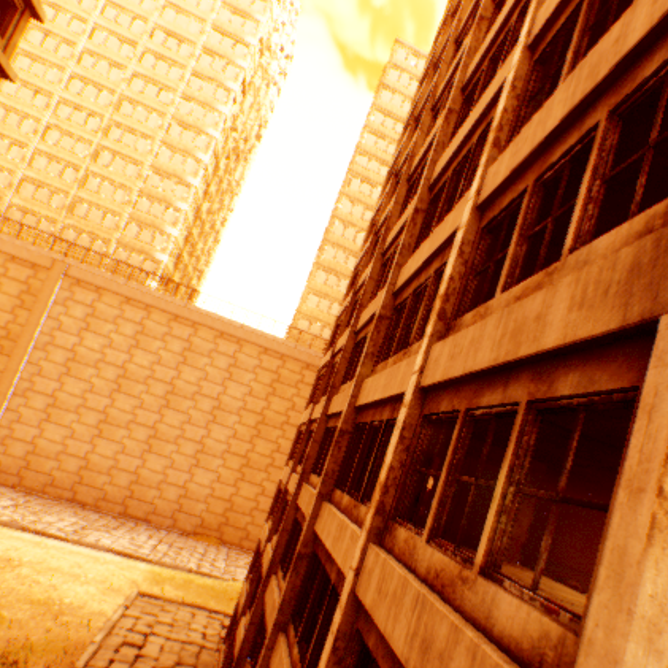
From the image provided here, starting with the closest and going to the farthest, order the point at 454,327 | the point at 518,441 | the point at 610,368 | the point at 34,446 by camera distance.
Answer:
1. the point at 610,368
2. the point at 518,441
3. the point at 454,327
4. the point at 34,446

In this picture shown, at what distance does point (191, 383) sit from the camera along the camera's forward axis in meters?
45.9

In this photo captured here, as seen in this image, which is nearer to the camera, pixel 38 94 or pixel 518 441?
pixel 518 441

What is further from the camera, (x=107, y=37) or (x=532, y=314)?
(x=107, y=37)

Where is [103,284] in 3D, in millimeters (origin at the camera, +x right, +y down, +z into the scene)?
(-18905, -3655, 46345)

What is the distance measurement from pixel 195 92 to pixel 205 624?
54.4 meters

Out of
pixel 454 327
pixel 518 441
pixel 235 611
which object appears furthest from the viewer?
pixel 235 611

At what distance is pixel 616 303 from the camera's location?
3349mm

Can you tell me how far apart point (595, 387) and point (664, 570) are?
1.42m

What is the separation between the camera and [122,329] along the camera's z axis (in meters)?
46.0

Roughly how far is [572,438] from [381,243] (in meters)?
15.5

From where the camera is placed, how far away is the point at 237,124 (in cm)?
6704

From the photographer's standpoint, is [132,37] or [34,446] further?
[132,37]

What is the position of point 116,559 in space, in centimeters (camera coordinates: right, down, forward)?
(-1343, 1431, 3209)

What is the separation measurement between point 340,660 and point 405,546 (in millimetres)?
2128

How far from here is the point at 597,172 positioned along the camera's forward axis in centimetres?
485

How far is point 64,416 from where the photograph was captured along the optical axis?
43917 mm

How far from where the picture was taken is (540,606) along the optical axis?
309 centimetres

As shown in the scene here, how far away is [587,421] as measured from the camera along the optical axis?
22.5 feet

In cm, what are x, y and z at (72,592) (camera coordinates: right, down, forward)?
(-1311, 1326, 2601)

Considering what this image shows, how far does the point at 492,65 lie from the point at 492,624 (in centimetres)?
1270

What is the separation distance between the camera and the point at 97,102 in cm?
5960

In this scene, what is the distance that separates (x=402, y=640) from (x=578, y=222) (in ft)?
14.3
